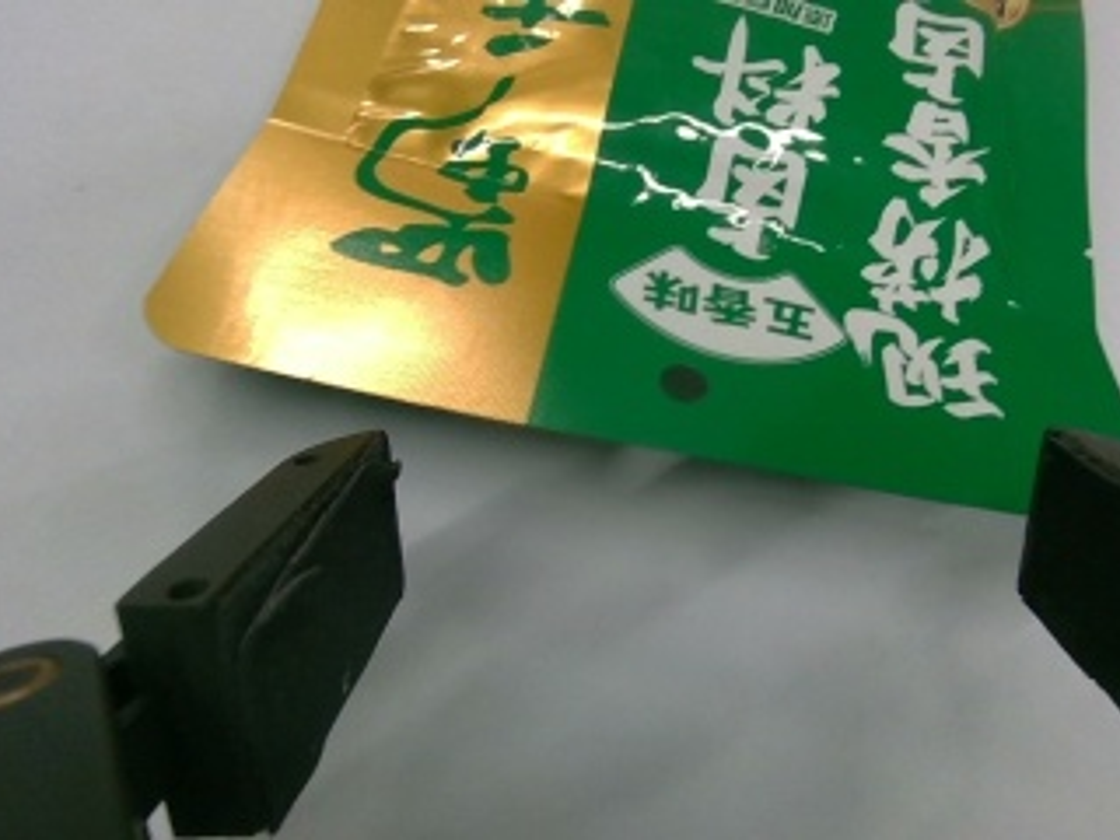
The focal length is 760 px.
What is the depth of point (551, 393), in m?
0.124
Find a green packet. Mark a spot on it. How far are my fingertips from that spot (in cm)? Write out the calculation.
Where the fingertips would meet: pixel (702, 470), depth: about 11.4 cm
Green packet: pixel (691, 225), depth: about 14.5 cm
Forward = object depth - fingertip depth = 14.5 - 11.4 = 3.1 cm
Right of the fingertips: about 0.1 cm
Down from the fingertips: about -4.5 cm
Total distance = sqrt(forward^2 + right^2 + down^2) = sqrt(3.1^2 + 0.1^2 + (-4.5)^2) = 5.5 cm
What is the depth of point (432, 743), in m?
0.116
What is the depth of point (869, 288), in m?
0.146
